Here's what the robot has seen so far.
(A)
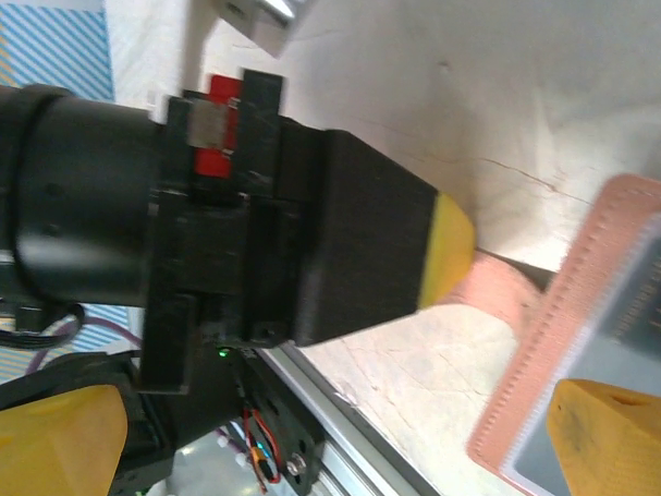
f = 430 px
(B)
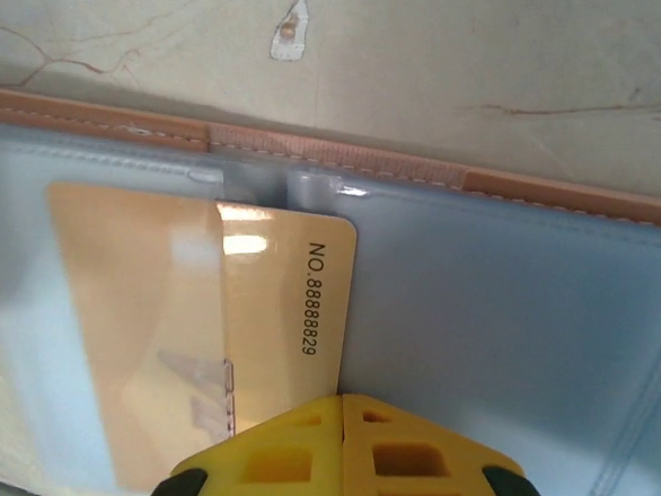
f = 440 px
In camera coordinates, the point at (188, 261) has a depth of 0.082 meters.
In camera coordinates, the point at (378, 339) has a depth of 0.081 meters.
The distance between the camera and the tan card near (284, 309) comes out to 0.081 meters.
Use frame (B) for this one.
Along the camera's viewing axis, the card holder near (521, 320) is 0.071 meters out.
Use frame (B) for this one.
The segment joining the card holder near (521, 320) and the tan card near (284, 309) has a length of 0.041 meters.
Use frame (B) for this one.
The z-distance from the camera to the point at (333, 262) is 0.075 meters.
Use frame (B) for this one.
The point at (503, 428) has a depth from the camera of 0.082 meters.
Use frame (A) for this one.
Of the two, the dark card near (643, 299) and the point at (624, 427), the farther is the dark card near (643, 299).
